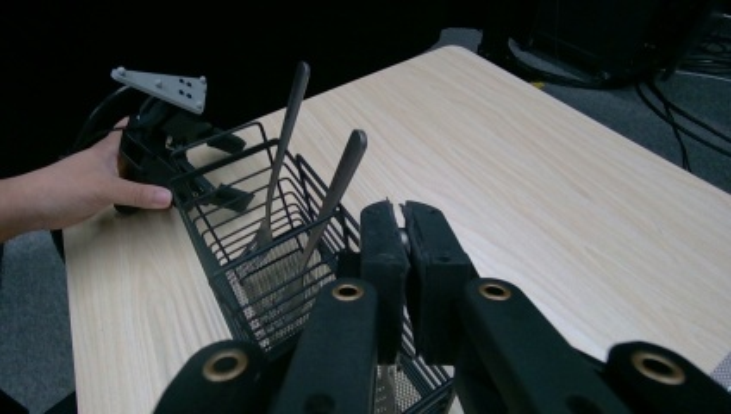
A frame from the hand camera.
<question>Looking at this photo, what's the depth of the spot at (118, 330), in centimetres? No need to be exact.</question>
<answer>~32 cm</answer>
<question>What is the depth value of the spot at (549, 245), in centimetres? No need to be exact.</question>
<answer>~35 cm</answer>
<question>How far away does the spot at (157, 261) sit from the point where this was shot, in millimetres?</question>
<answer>~368 mm</answer>
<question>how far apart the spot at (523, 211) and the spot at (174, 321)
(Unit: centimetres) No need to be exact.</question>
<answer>~34 cm</answer>
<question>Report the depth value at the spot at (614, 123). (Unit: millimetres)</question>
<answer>~1420 mm</answer>
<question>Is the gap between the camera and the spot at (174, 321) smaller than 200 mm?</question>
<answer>Nope</answer>
